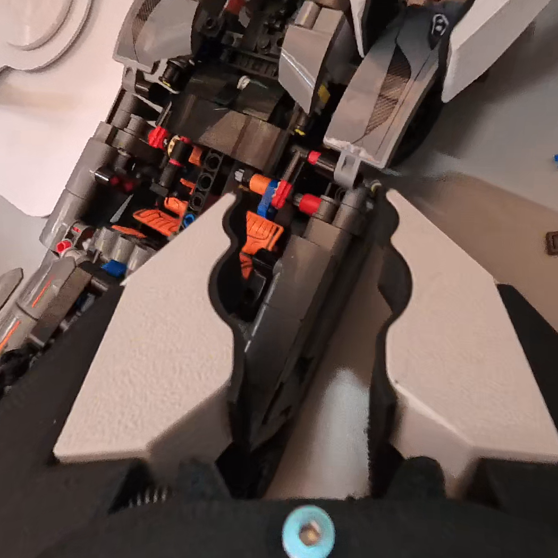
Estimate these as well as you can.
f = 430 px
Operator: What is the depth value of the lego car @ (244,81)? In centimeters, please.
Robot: 15.5
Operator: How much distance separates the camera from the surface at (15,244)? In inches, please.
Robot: 10.4
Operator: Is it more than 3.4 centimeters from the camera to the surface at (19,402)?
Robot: Yes.
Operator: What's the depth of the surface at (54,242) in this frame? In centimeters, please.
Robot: 17.7
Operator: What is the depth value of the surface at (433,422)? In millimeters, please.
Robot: 66
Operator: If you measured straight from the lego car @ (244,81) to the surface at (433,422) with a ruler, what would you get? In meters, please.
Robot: 0.137
